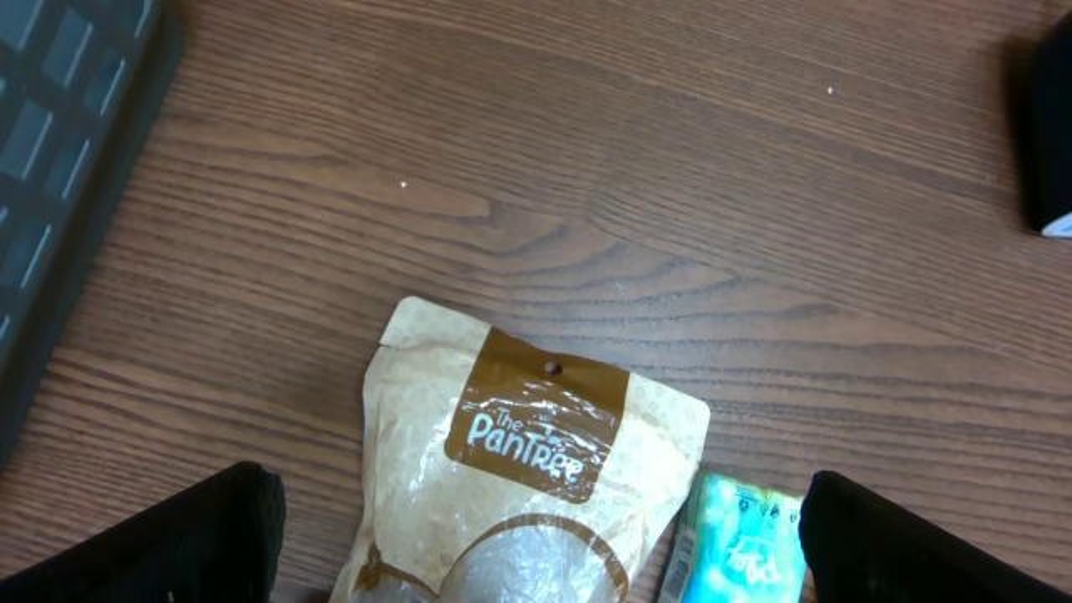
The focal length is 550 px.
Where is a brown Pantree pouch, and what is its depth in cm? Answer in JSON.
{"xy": [533, 446], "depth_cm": 23.0}
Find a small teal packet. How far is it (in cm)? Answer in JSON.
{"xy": [739, 563], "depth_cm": 22.9}
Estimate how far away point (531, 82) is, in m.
0.285
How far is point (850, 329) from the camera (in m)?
0.281
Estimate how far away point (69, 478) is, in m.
0.234
